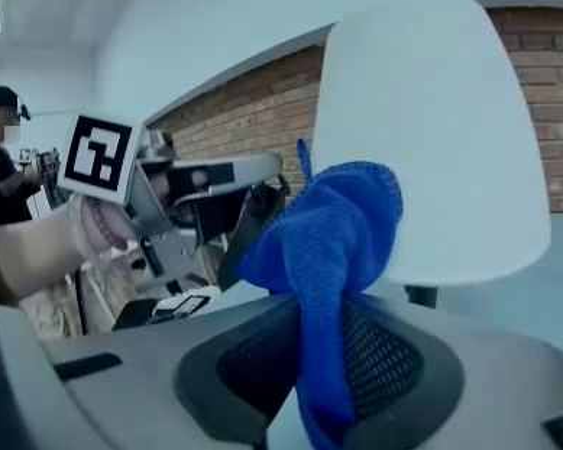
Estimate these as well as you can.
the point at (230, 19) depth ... 740 mm
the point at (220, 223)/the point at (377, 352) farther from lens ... The point at (220, 223)
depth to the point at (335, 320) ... 102 mm
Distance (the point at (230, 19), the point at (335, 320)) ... 1185 mm
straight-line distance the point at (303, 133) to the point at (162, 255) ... 832 mm
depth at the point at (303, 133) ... 884 mm
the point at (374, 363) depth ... 83 mm
